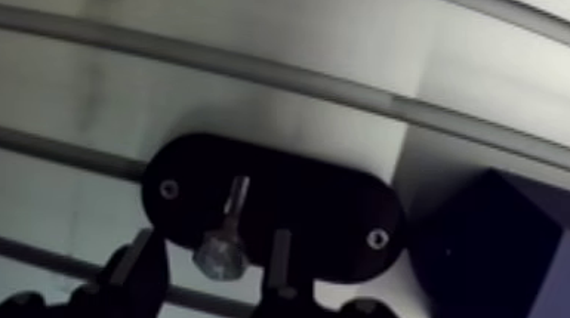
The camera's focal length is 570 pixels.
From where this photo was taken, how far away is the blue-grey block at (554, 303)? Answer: Roughly 15.7 cm.
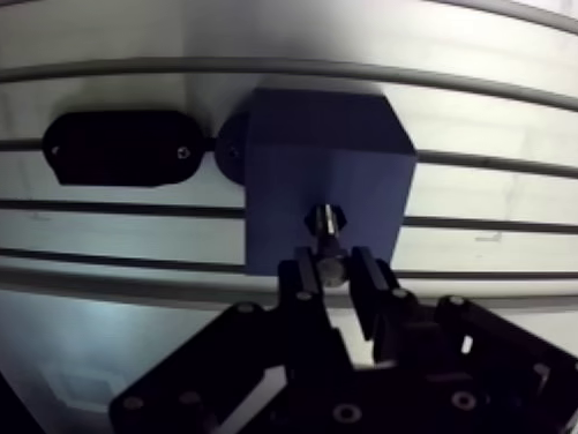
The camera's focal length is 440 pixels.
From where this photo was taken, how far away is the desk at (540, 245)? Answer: Roughly 30.8 cm.
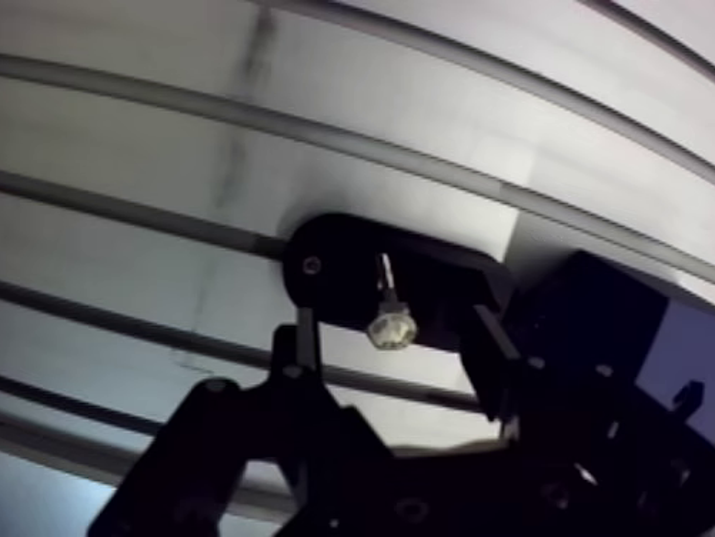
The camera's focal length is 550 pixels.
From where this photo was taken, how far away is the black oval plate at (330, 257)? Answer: Roughly 21.6 cm.
